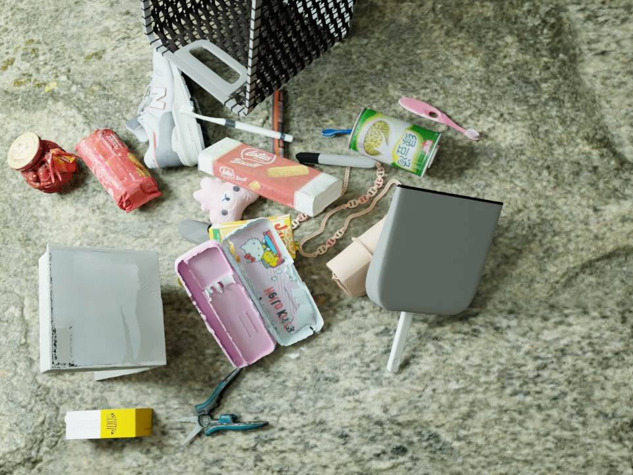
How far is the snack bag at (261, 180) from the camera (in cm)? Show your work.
Edge pixels: (204, 149), (334, 200)
Physical span ≈ 21.3 cm
Span in the image = √((334 - 204)² + (200 - 149)²) = 140 px
Focal length ≈ 610 px
Depth = focal length · physical span / span in the image = 610 · 21.3 / 140 = 92.8 cm
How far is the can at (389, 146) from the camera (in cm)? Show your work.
Edge pixels: (352, 128), (434, 158)
Physical span ≈ 12.8 cm
Span in the image = √((434 - 352)² + (158 - 128)²) = 87 px
Depth = focal length · physical span / span in the image = 610 · 12.8 / 87 = 89.7 cm
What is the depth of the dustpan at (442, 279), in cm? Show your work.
Edge pixels: (449, 193), (394, 373)
Physical span ≈ 24.9 cm
Span in the image = √((449 - 394)² + (373 - 193)²) = 188 px
Depth = focal length · physical span / span in the image = 610 · 24.9 / 188 = 80.8 cm
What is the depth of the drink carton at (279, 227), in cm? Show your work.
Edge pixels: (209, 237), (291, 226)
Physical span ≈ 12.0 cm
Span in the image = √((291 - 209)² + (237 - 226)²) = 83 px
Depth = focal length · physical span / span in the image = 610 · 12.0 / 83 = 88.2 cm
